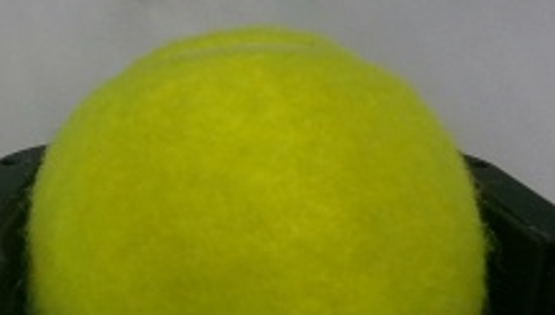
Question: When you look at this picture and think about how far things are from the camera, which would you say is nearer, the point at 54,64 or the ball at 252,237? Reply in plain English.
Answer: That's the ball at 252,237.

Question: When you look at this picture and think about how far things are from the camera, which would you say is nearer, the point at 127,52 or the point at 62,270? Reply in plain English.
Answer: That's the point at 62,270.

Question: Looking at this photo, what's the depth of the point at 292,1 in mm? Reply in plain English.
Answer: Around 162 millimetres.

